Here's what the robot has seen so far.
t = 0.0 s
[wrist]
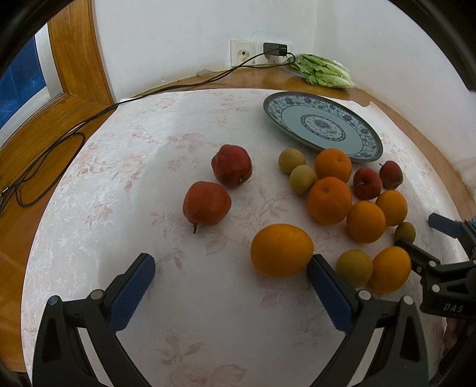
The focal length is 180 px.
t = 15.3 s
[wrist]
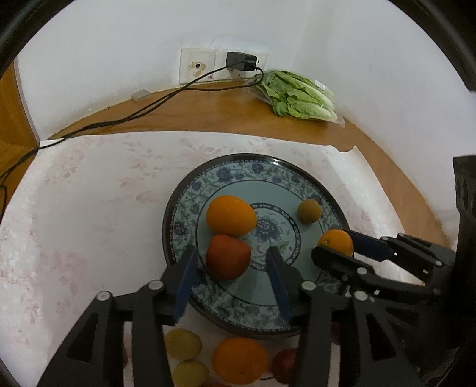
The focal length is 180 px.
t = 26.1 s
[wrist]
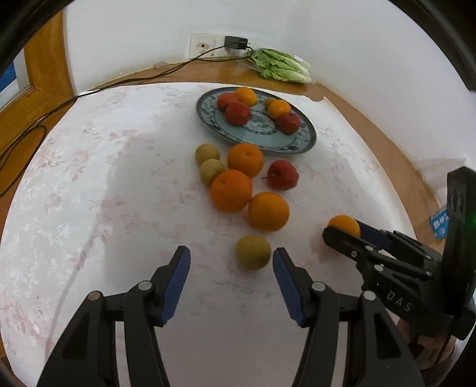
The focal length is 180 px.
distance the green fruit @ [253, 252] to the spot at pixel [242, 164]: 0.08m
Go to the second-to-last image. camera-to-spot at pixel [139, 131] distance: 0.23m
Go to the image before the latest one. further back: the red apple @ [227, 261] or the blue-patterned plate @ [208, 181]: the blue-patterned plate
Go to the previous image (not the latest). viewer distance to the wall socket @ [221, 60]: 0.34m
